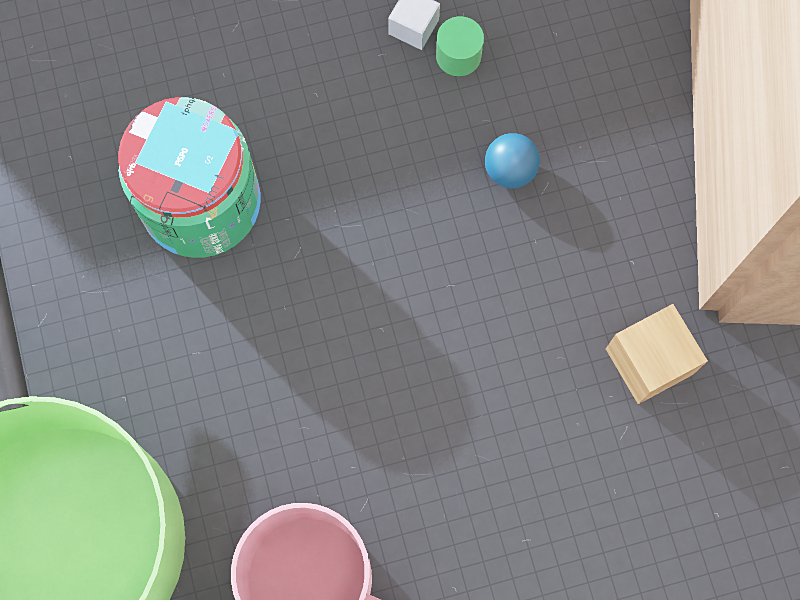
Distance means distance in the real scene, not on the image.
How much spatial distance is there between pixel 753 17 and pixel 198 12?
1.387 ft

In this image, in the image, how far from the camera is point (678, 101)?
98.6 centimetres

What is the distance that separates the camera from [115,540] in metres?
0.90

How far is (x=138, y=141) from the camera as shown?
0.87 metres

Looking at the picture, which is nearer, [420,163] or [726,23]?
[726,23]

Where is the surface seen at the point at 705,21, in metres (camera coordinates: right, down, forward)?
(0.221, -0.202, 0.948)

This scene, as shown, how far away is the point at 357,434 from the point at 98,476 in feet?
0.60

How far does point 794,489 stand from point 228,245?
1.424 ft

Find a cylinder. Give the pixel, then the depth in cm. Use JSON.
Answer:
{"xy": [459, 46], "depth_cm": 96.5}

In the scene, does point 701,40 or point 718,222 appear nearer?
point 718,222

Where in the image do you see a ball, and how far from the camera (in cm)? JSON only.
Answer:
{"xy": [512, 160], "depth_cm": 93.3}

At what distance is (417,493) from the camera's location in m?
0.91

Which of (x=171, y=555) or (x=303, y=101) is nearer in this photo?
(x=171, y=555)

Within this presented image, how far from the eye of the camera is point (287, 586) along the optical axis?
89.0cm

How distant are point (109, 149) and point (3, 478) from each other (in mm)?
252

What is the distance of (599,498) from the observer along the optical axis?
0.91 meters

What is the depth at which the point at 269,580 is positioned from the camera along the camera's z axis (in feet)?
2.92

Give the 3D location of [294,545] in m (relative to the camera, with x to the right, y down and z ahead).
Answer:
(-0.072, 0.168, 0.897)

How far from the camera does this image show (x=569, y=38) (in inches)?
39.35
